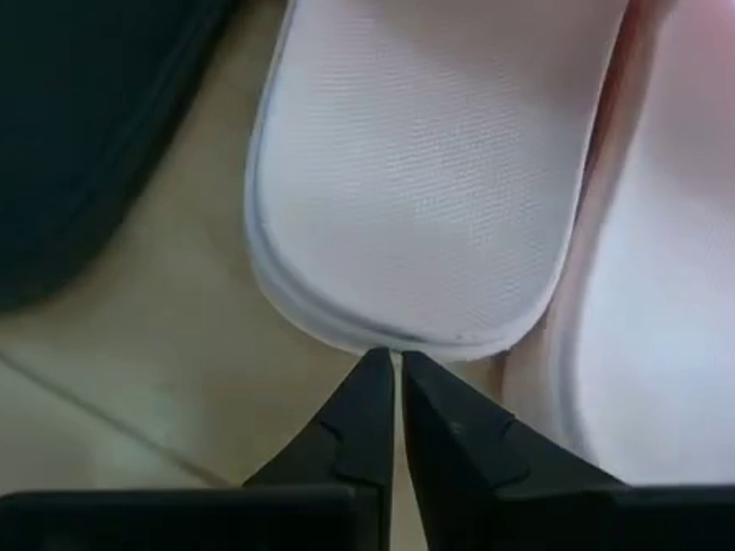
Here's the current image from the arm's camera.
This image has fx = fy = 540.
Tell me the distance from the camera to the pink slides at (427,169). Use inches.
5.1 inches
The spot at pixel (447,301) — depth (inches)?
4.9 inches
Estimate how far from the lens the spot at pixel (264,308) is. Use inches.
5.3 inches
I need the actual distance from the spot at pixel (614,379) to the pink slides at (427,169), not the on-screen one. Use inches.
2.7 inches
Let me know the depth of the spot at pixel (411,253). Use inches.
4.9 inches
2 inches: is the spot at pixel (333,201) farther than that from the camera?
Yes
